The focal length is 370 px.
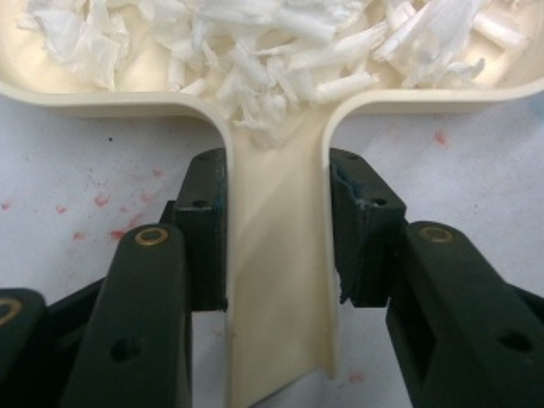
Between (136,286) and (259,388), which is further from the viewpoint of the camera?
(259,388)

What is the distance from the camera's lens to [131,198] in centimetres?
10.9

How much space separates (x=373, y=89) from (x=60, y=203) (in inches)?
3.83

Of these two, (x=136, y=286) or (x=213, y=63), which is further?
(x=213, y=63)

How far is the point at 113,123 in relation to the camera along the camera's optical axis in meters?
0.110

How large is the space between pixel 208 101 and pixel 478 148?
0.082 m

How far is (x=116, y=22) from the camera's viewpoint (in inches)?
3.96

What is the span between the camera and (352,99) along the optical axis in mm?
95

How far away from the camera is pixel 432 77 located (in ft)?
0.338

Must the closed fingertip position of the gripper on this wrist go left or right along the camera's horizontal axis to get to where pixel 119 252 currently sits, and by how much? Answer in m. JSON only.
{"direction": "left", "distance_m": 0.028}

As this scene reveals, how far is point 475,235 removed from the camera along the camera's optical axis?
0.112 meters

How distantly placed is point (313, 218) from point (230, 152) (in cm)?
3.0

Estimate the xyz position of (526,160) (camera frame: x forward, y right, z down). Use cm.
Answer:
(11.4, 7.6, -1.3)

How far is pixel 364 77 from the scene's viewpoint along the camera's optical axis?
3.91 inches

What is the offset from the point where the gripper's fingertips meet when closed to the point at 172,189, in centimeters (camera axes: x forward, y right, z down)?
(0.2, -3.0, 0.0)

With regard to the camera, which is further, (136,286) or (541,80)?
(541,80)

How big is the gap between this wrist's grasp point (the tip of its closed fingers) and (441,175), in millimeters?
51

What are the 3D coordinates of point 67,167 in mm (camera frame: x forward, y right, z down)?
(109, -62, -11)

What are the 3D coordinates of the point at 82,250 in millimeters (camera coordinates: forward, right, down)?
(107, -57, 14)

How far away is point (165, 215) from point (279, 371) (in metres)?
0.051

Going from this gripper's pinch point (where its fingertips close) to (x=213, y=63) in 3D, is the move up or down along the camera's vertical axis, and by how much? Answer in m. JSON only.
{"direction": "up", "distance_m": 0.035}

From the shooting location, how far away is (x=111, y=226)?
0.355ft

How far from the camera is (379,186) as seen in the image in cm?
8.3

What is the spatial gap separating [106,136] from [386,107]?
82 mm

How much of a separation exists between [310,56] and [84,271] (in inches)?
3.48
